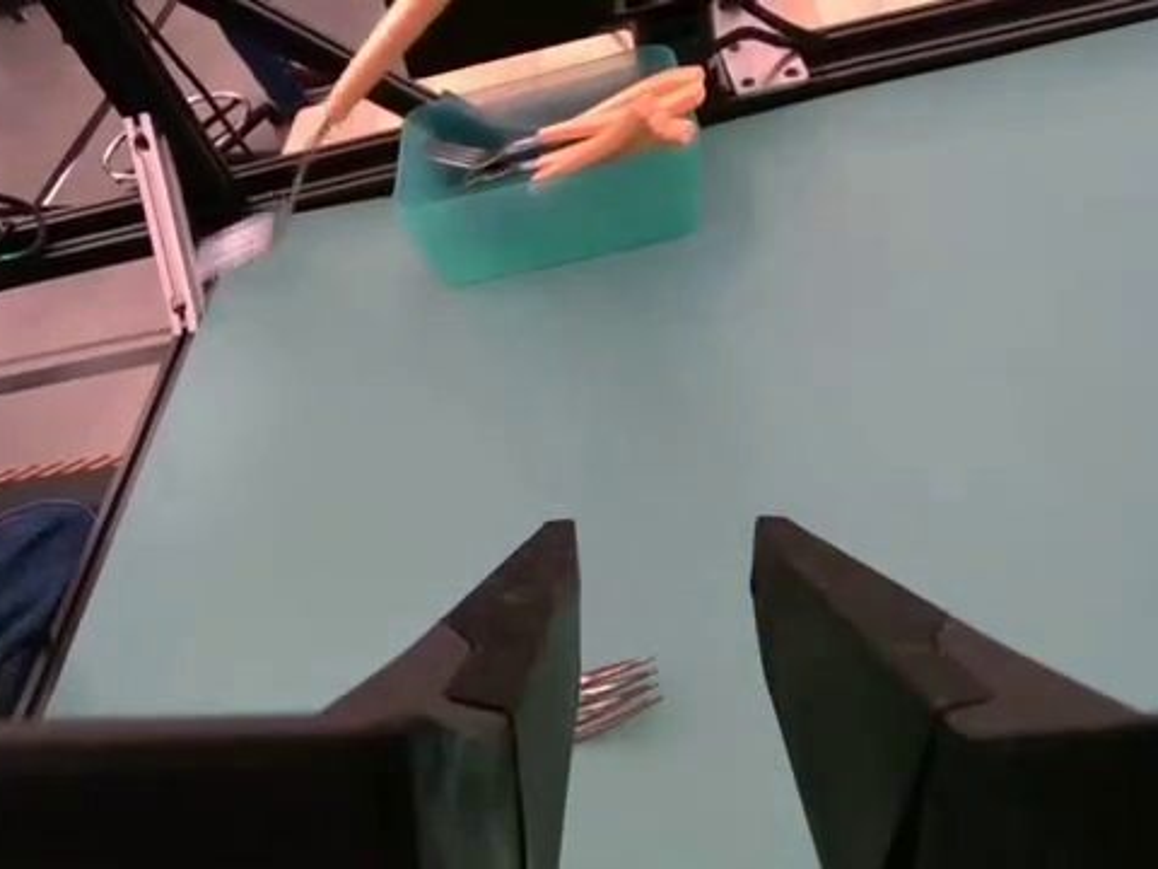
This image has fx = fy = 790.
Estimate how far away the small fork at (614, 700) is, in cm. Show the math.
Actual size ≈ 2.4 cm
Edges: (600, 666), (623, 722)
Size in the image = √((623 - 600)² + (722 - 666)²) = 61 px
Depth = focal length · actual size / size in the image = 790 · 2.4 / 61 = 31.1 cm
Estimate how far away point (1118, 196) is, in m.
0.43
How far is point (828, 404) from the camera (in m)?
0.39
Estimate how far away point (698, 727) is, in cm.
30.4
